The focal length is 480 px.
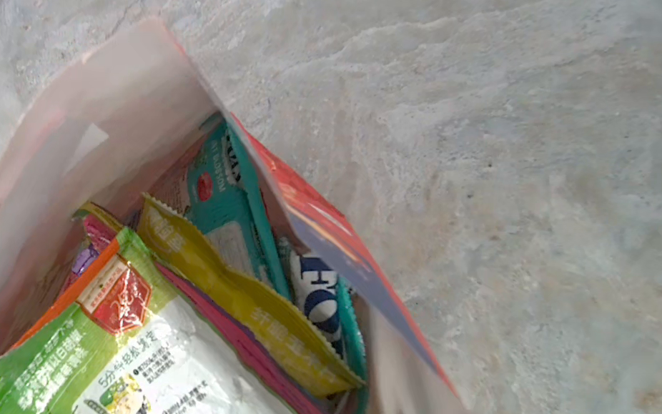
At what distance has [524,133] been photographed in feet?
1.345

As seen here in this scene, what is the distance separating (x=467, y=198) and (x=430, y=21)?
14.0 centimetres

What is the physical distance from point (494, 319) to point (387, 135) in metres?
0.142

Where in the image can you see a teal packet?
(234, 216)

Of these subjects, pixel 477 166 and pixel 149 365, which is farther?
pixel 477 166

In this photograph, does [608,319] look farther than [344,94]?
No

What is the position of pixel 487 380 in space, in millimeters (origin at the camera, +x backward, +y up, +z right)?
(-357, -107, 94)

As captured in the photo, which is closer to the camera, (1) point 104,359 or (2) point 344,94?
(1) point 104,359

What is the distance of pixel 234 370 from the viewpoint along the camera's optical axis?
0.166 meters

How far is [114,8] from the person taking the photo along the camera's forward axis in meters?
0.450

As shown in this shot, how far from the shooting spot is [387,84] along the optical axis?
422 millimetres

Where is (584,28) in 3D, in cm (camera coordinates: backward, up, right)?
(-43.4, 11.6, 16.5)

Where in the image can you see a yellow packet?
(254, 303)

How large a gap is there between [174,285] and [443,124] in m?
0.288

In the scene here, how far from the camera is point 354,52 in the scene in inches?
16.98

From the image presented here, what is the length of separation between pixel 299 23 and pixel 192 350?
34.2 centimetres

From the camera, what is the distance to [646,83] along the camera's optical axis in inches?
16.56

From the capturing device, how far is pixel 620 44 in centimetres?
43.0

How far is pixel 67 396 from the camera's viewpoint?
151mm
